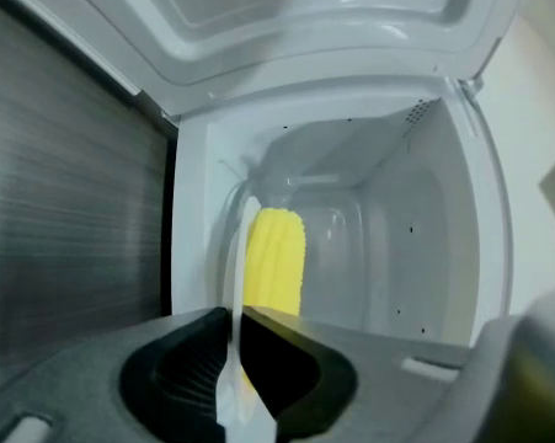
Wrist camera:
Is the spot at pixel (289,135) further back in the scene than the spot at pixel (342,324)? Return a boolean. False
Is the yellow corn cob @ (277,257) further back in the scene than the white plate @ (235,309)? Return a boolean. True
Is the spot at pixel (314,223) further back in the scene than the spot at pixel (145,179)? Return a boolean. True
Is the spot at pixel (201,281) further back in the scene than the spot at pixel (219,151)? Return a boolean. False
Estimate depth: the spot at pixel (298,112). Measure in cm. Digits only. 13.0
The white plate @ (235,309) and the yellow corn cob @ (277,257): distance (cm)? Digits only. 5.6
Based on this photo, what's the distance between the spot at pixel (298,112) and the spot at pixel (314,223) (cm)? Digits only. 26.8
